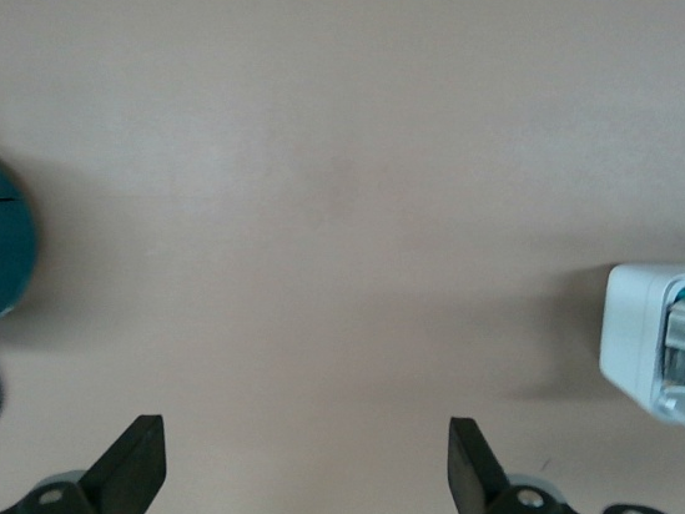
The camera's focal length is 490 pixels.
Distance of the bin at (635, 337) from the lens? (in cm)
It's about 50.8 cm away.
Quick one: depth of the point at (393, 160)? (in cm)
Close to 56.8 cm.
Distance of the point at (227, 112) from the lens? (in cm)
Roughly 56.5 cm from the viewpoint.
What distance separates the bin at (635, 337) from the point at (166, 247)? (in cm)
Close to 53.8 cm.
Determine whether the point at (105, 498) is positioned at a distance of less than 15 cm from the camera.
Yes
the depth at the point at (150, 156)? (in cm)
Maybe 57.3 cm.
